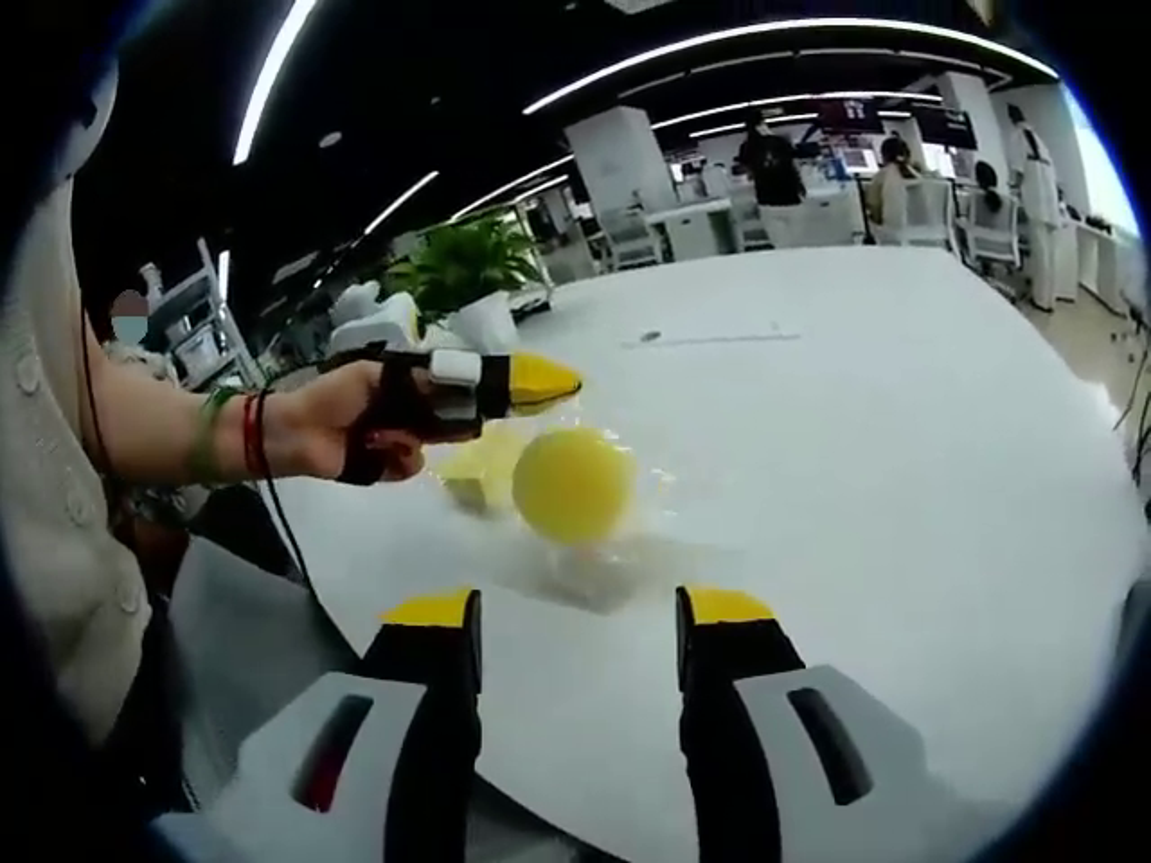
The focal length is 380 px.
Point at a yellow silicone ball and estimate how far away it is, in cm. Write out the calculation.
Location: (572, 480)
Opposite edges: (520, 458), (624, 510)
Size in the image = √((624 - 520)² + (510 - 458)²) = 116 px
Real size ≈ 7.4 cm
Distance = focal length × real size / size in the image = 380 × 7.4 / 116 = 24.2 cm
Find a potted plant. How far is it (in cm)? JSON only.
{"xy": [461, 277], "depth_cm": 76.7}
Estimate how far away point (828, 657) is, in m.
0.150
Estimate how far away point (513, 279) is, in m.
0.823
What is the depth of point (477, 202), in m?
5.043
